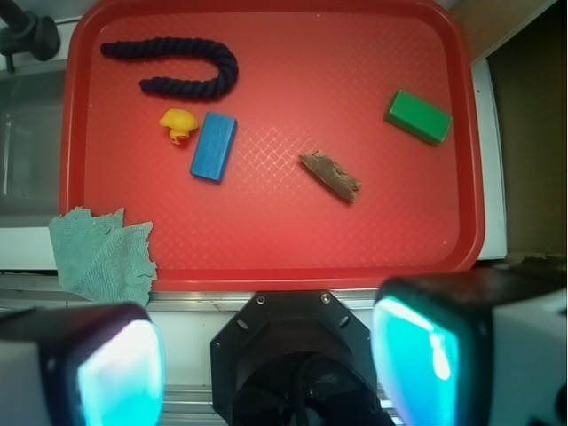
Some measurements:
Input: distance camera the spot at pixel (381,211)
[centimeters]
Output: 29.7 cm.
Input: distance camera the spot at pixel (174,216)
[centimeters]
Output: 29.5 cm.
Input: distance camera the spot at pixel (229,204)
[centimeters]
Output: 29.6 cm.
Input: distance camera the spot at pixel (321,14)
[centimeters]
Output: 30.9 cm.
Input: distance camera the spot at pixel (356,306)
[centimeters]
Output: 28.6 cm.
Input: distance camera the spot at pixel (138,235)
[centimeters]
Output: 28.7 cm.
